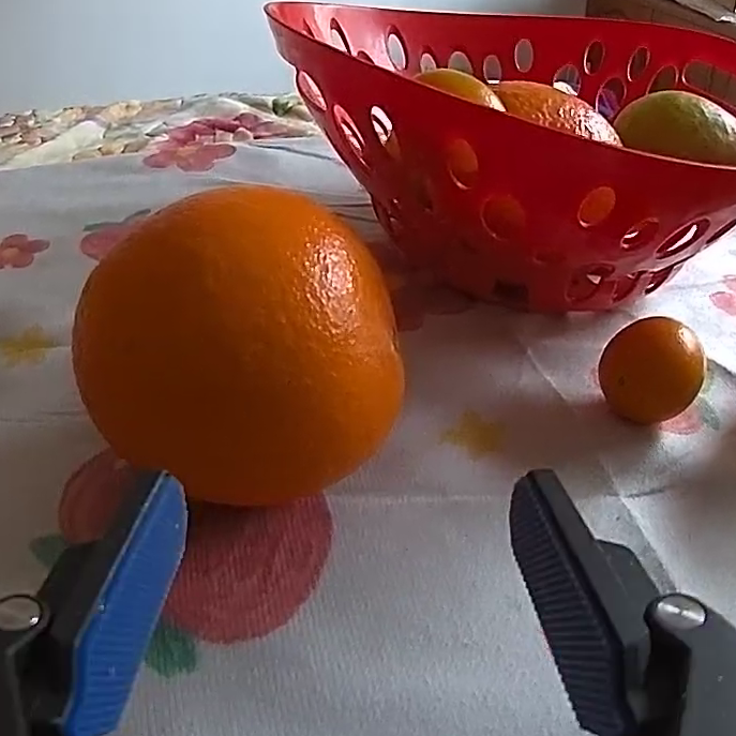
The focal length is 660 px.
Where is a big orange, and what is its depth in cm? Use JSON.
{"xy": [234, 340], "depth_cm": 13.4}
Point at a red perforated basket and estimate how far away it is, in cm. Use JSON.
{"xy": [525, 214], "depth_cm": 19.5}
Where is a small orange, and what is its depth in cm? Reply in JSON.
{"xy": [650, 363], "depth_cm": 19.0}
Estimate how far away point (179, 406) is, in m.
0.139
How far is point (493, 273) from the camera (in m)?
0.238
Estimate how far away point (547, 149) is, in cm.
16.8
